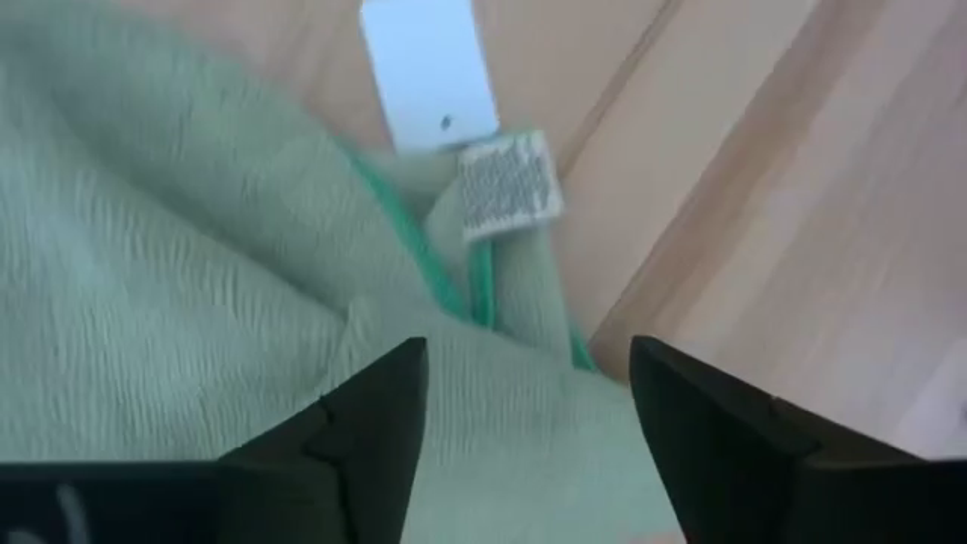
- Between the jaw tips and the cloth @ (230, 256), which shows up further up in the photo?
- the cloth @ (230, 256)
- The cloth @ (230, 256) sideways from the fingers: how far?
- left 8.3 cm
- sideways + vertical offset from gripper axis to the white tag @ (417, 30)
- left 3.3 cm, up 7.6 cm
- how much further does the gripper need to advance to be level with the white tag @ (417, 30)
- 7.6 cm
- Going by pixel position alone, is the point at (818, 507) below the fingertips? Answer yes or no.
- yes
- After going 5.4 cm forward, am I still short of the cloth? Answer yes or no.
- no
